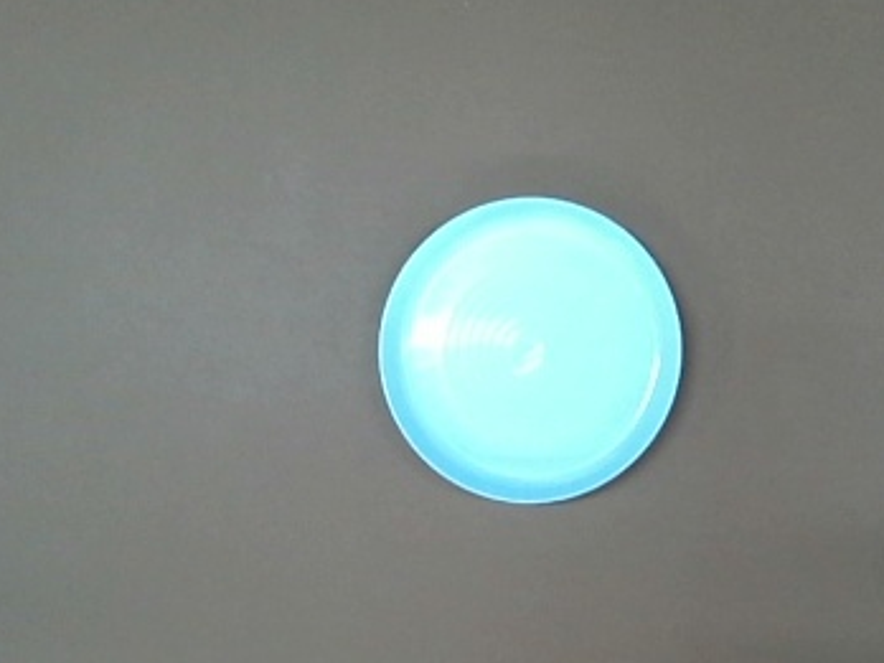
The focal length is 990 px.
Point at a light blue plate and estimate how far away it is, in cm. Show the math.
Position in the image: (529, 334)
Edge pixels: (379, 350), (682, 350)
Apparent size = 682 − 379 = 303 px
Physical size ≈ 18.5 cm
Depth = focal length × physical size ÷ apparent size = 990 × 18.5 ÷ 303 = 60.4 cm
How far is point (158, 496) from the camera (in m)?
0.64
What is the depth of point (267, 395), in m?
0.63
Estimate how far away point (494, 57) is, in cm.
60.8
